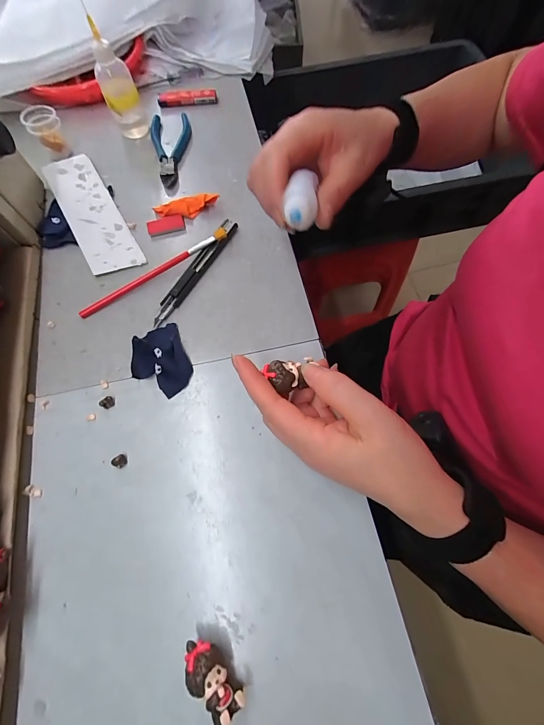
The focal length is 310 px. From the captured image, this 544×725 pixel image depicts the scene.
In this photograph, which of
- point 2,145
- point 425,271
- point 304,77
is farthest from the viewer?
point 425,271

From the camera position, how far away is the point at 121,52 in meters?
0.435

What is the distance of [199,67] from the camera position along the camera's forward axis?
1.463ft

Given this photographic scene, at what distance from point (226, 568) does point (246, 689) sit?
0.069 m

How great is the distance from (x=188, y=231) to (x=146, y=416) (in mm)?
214

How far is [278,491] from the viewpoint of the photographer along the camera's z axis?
245mm

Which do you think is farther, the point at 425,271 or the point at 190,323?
the point at 425,271

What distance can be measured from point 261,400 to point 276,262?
180 mm

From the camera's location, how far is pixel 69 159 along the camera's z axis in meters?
0.377

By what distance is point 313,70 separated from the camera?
66.2 cm

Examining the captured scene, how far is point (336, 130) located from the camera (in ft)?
0.729

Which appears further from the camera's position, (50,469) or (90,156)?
(90,156)

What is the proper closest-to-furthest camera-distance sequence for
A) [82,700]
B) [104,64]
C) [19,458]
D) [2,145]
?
[82,700] < [19,458] < [2,145] < [104,64]

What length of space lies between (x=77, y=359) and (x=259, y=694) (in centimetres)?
29.5

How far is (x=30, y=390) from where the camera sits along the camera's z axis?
0.916ft

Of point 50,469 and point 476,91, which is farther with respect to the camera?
point 476,91

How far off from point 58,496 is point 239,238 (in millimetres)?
295

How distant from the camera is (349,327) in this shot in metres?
0.863

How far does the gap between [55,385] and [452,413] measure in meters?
0.361

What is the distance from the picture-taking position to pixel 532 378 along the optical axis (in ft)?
0.667

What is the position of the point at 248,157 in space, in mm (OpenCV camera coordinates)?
(-30, -253, 379)

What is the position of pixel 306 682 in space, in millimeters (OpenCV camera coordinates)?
(23, 210, 202)

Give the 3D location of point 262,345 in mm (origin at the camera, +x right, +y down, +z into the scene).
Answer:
(-9, -16, 292)
